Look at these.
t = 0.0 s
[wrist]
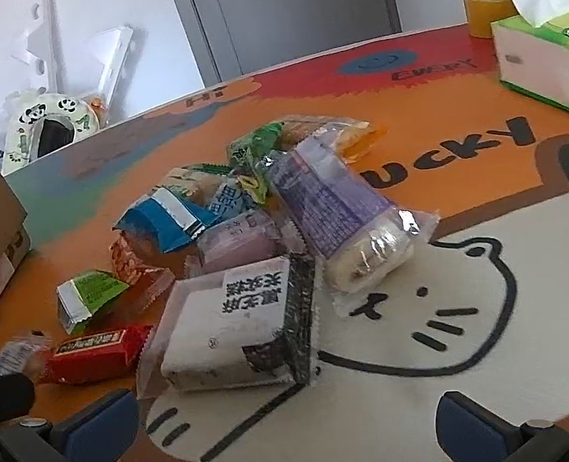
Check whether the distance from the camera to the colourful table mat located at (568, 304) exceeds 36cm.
no
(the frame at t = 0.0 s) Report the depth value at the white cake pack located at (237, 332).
It's 18.2cm away.
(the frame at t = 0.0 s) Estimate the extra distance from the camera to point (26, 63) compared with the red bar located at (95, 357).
Approximately 150.2cm.
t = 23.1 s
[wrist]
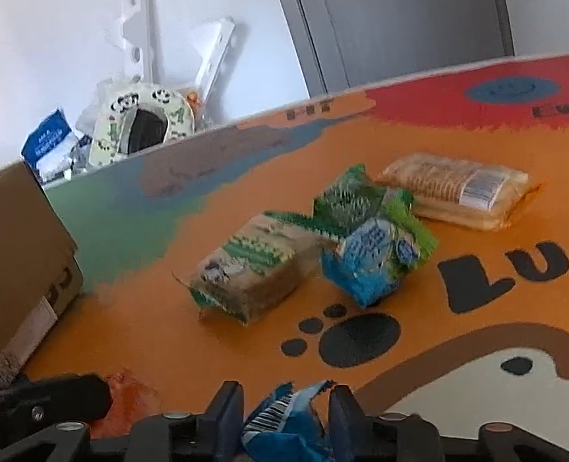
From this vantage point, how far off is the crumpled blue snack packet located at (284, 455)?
Somewhere near 11.0cm.
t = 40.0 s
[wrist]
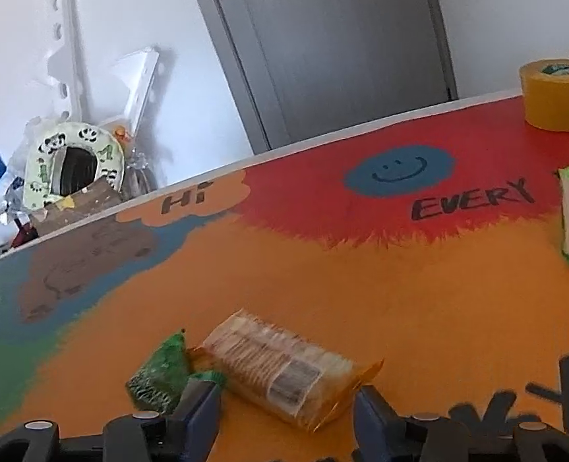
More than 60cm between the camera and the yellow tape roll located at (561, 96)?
no
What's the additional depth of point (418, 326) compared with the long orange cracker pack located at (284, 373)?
By about 3.3cm.
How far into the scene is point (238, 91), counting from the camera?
Approximately 184.5cm.
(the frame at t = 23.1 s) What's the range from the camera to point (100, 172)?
Estimated at 59.5cm.
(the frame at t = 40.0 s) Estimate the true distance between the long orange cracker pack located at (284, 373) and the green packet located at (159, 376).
Best guess: 6.4cm.
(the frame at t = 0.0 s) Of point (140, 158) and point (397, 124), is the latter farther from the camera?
no
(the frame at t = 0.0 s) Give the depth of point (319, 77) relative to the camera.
Looks like 54.3cm.
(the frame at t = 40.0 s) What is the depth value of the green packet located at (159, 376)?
It's 23.2cm away.
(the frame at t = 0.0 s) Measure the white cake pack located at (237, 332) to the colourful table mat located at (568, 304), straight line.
~13.9cm
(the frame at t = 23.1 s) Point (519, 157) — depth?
Roughly 30.7cm from the viewpoint.
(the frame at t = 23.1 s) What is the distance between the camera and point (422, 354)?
Maybe 18.9cm.
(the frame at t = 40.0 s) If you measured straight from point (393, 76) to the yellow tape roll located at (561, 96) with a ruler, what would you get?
Roughly 157.1cm in a straight line.
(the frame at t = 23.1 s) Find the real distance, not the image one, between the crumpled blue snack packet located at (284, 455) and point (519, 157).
approx 27.5cm
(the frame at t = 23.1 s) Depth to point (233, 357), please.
Point (233, 357) sits about 22.2cm away.
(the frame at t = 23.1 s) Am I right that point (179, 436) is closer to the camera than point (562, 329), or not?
yes
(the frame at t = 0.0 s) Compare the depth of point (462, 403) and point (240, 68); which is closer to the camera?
Point (462, 403) is nearer the lens.
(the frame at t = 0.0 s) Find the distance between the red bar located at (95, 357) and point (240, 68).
About 190.9cm, straight-line.
